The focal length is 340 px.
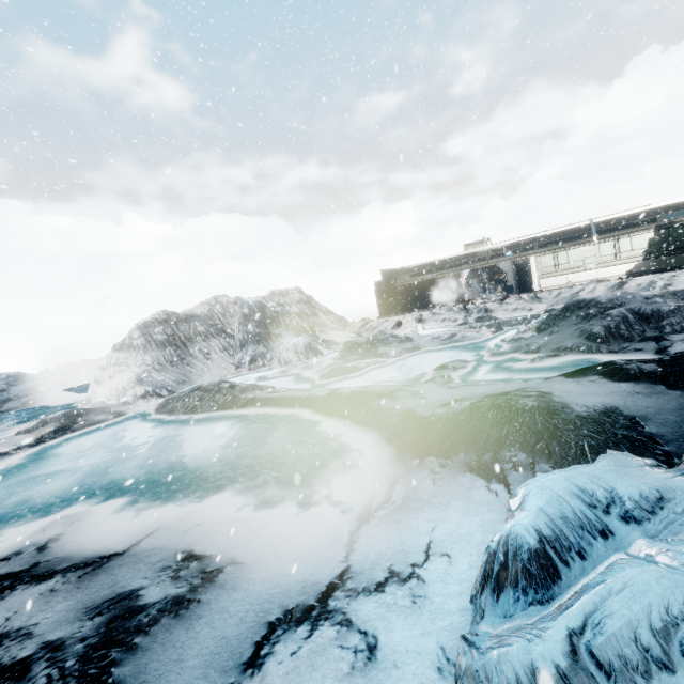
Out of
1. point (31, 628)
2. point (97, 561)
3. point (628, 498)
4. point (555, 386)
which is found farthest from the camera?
point (555, 386)

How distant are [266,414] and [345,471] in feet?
18.4

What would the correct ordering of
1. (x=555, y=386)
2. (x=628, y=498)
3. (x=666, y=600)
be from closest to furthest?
(x=666, y=600) → (x=628, y=498) → (x=555, y=386)

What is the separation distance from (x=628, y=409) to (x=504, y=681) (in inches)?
202

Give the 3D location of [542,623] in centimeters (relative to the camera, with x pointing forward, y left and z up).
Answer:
(251, -147, -207)

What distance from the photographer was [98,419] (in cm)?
1530

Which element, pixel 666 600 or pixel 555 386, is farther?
pixel 555 386

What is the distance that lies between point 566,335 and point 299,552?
1198 centimetres

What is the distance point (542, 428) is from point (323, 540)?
3747 millimetres

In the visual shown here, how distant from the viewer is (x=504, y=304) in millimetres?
24688

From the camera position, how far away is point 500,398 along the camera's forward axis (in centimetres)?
659

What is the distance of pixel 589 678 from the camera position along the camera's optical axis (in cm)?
210

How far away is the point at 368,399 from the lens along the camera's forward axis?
968 centimetres

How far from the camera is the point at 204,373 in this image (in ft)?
74.2

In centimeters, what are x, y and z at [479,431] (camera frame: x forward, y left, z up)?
(592, -238, -155)

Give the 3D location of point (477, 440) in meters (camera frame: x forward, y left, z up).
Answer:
(5.75, -2.27, -1.66)

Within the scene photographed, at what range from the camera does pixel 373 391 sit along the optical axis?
395 inches

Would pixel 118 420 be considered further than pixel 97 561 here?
Yes

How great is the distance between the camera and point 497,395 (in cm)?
676

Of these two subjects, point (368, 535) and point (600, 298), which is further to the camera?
point (600, 298)

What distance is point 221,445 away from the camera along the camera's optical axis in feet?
32.8

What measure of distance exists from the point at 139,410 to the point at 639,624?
1834 centimetres

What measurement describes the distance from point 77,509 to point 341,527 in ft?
20.2
